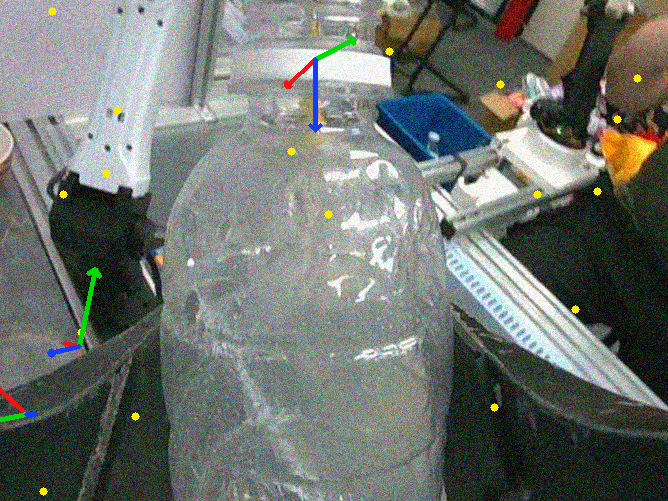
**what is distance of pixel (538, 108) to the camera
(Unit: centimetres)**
94.9

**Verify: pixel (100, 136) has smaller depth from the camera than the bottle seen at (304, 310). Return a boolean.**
false

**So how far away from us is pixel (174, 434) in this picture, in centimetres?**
10.4

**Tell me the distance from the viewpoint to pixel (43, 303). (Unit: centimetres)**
54.4

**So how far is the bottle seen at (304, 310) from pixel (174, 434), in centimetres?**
3.9

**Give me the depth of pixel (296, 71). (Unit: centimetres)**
9.2

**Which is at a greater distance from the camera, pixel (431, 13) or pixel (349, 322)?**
pixel (431, 13)

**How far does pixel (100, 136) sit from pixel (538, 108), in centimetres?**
76.8

